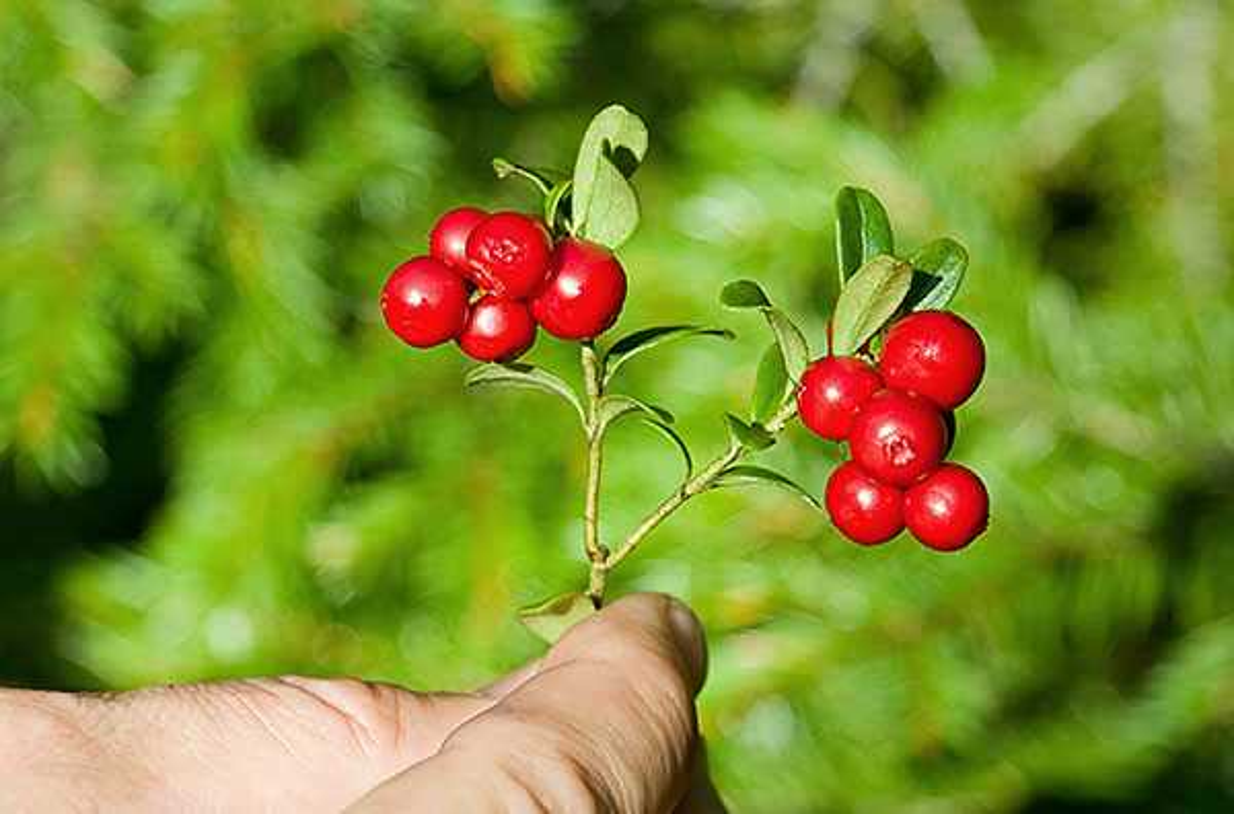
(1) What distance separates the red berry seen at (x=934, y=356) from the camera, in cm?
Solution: 26.2 cm
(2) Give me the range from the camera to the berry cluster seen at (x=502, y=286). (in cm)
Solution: 26.7 cm
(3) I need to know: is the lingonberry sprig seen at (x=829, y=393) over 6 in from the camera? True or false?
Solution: True
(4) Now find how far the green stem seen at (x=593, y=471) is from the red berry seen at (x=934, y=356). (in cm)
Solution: 3.6 cm
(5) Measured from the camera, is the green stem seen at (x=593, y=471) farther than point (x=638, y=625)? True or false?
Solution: False
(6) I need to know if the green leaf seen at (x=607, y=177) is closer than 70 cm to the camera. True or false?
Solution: True
